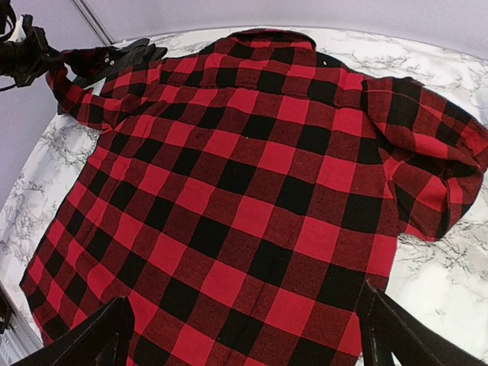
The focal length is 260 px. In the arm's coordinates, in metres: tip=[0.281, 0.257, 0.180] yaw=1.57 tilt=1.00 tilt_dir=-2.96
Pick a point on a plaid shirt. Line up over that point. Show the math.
Plaid shirt: pixel (252, 198)
Where the gripper would land: (285, 314)
Gap right in the picture ~ -0.029 m
Gap up in the picture ~ 0.131 m
Picture right, in the arm's axes = (cos(yaw), sin(yaw)) = (cos(1.57), sin(1.57)) = (0.001, 1.000)
Picture up, in the arm's axes = (-sin(yaw), cos(yaw)) = (-1.000, 0.001)
Move = gap right * picture right + gap up * picture up = -0.029 * (0.001, 1.000) + 0.131 * (-1.000, 0.001) = (-0.131, -0.029) m
New position = tip + move = (0.281, 0.257) + (-0.131, -0.029) = (0.150, 0.228) m
Distance to move = sqrt((-0.131)**2 + (-0.029)**2) = 0.134 m
Lined up to begin with (within 0.02 m)? 0.134 >= 0.02, so no
